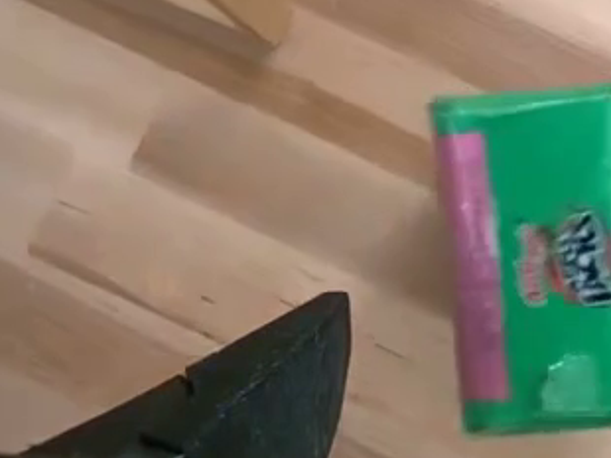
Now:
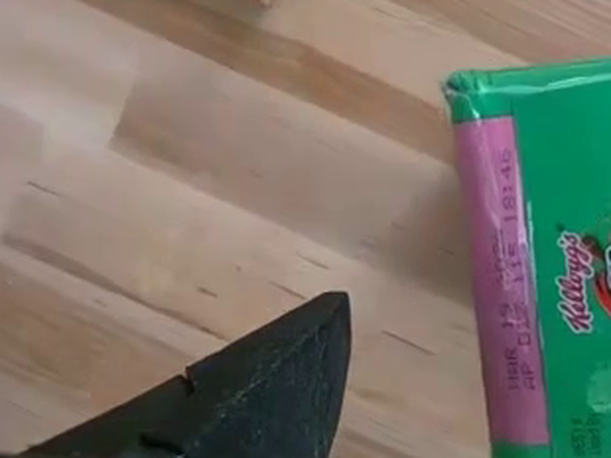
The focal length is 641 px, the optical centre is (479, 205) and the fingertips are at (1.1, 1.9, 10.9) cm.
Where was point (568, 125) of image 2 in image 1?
[527, 140]
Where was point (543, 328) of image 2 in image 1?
[504, 302]
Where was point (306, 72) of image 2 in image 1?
[307, 105]
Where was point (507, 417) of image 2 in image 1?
[476, 378]
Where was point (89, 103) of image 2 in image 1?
[114, 131]
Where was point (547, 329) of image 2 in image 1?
[507, 303]
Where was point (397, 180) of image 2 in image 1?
[384, 203]
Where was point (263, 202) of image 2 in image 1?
[264, 220]
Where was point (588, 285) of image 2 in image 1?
[541, 267]
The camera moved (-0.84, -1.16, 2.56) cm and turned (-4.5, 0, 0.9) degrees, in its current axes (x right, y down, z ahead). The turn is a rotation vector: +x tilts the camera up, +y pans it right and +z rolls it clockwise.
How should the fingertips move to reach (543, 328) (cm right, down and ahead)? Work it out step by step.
In image 1: (504, 302)
Lens distortion: small
With the camera's turn undone = (504, 302) rotated by (4.5, 0, -0.9) degrees = (505, 251)
Shift in y = 251 - 328 = -77 px
Pixels from centre = 251 - 205 = 46 px
Depth = (focal length × move down - pixels from centre × move ahead) / shift = (641 × (-1.16) - 46 × 2.56) / (-77) = (-743.56 - 117.76) / (-77) = -861.32 / (-77) = 11.2 cm
Right of the camera = (x - centre x) × depth / focal length = (543 - 479) × 11.2 / 641 = 1.1 cm
Down from the camera = (y - centre y) × depth / focal length = (328 - 205) × 11.2 / 641 = 2.1 cm
From the fingertips = (right, down, depth) - fingertips = (1.1, 2.1, 11.2) - (1.1, 1.9, 10.9) = (0.0, 0.2, 0.3) cm
If I closed now, would that point be between the fingertips? yes
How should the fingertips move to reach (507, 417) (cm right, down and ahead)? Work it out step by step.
In image 1: (476, 378)
Lens distortion: small
With the camera's turn undone = (476, 378) rotated by (4.5, 0, -0.9) degrees = (478, 325)
Shift in y = 325 - 417 = -92 px
Pixels from centre = 325 - 205 = 120 px
Depth = (focal length × move down - pixels from centre × move ahead) / shift = (641 × (-1.16) - 120 × 2.56) / (-92) = (-743.56 - 307.2) / (-92) = -1050.76 / (-92) = 11.4 cm
Right of the camera = (x - centre x) × depth / focal length = (507 - 479) × 11.4 / 641 = 0.5 cm
Down from the camera = (y - centre y) × depth / focal length = (417 - 205) × 11.4 / 641 = 3.8 cm
From the fingertips = (right, down, depth) - fingertips = (0.5, 3.8, 11.4) - (1.1, 1.9, 10.9) = (-0.6, 1.9, 0.5) cm
If I closed now, would that point be between the fingertips? no
